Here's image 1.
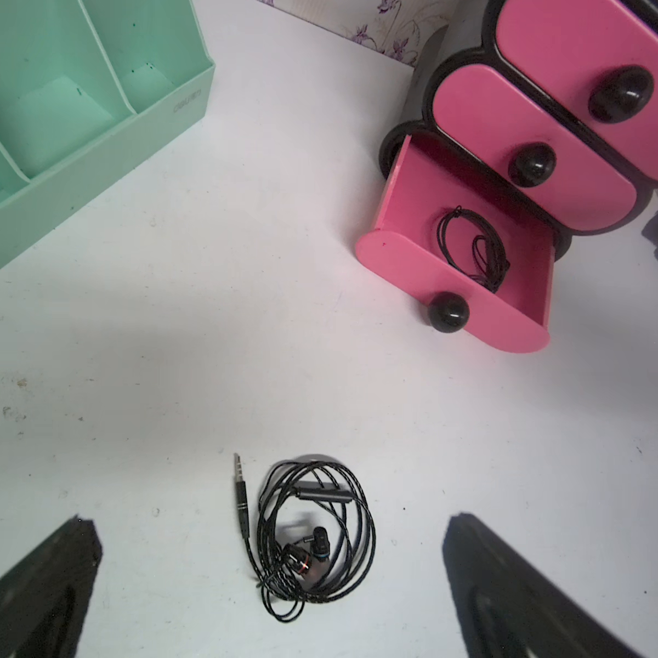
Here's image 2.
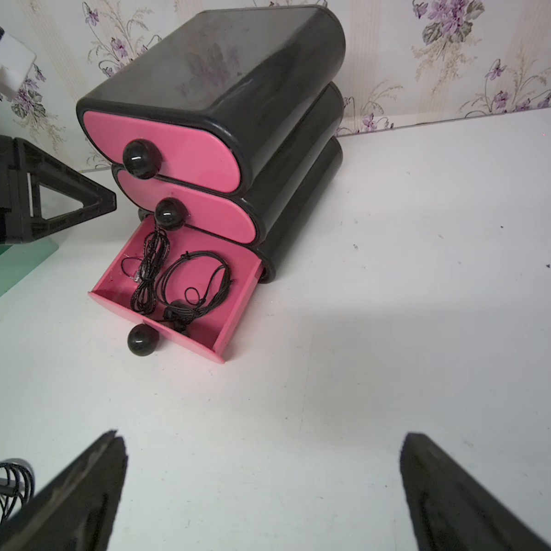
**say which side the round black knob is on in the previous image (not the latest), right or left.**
right

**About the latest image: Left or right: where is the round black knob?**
left

